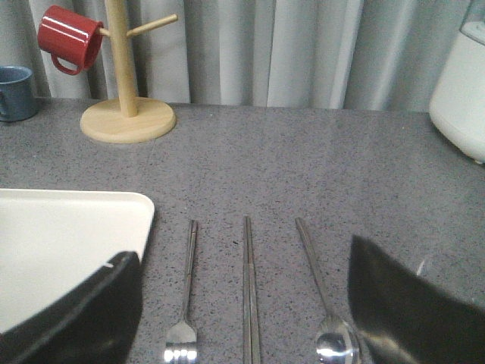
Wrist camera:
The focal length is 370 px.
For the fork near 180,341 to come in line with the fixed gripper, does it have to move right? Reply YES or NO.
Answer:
YES
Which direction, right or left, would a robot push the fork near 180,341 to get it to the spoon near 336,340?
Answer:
Right
